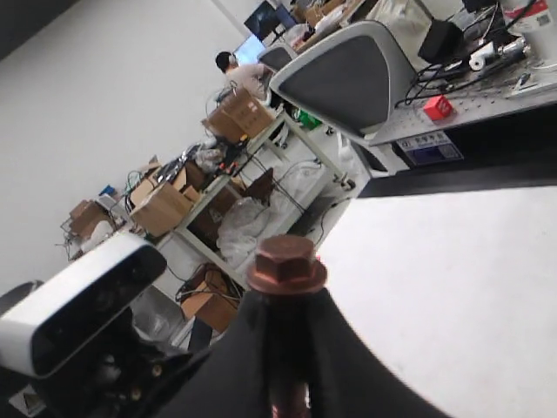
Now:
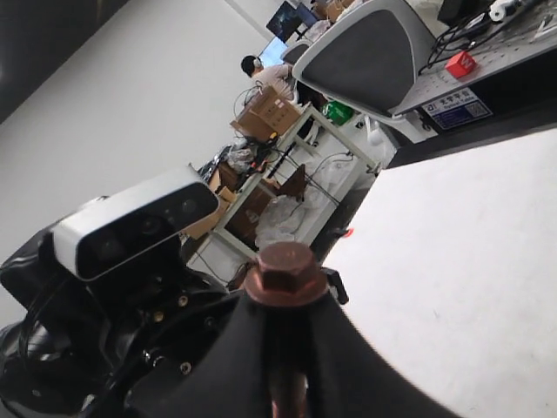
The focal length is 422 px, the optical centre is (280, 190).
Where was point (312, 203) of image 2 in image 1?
[278, 208]
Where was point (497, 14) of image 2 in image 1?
[477, 63]
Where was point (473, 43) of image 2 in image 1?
[450, 85]
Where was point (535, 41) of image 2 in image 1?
[511, 98]
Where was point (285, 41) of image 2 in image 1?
[261, 40]
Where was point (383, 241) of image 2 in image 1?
[352, 276]
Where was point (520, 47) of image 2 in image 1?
[496, 100]
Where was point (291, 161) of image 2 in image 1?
[258, 164]
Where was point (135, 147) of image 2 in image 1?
[97, 133]
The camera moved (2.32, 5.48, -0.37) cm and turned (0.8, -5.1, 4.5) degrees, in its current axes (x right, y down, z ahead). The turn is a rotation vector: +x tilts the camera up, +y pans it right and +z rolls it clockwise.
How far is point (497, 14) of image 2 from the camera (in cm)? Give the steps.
Match in image 1: (477, 63)
Lens distortion: small
Corrected for the turn = (477, 63) rotated by (-0.8, 5.1, -4.5) degrees = (513, 47)
Disparity in y = 47 − 14 = 33 px
Pixels from centre = 47 − 190 = -143 px
Depth = (focal length × move down − pixels from centre × move ahead) / disparity = (422 × 5.48 − (-143) × (-0.37)) / 33 = (2312.56 − 52.91) / 33 = 2259.65 / 33 = 68.5 cm
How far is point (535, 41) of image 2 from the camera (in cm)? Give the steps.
Match in image 1: (511, 98)
Lens distortion: small
Corrected for the turn = (511, 98) rotated by (-0.8, 5.1, -4.5) degrees = (553, 79)
Disparity in y = 79 − 41 = 38 px
Pixels from centre = 79 − 190 = -111 px
Depth = (focal length × move down − pixels from centre × move ahead) / disparity = (422 × 5.48 − (-111) × (-0.37)) / 38 = (2312.56 − 41.07) / 38 = 2271.49 / 38 = 59.8 cm
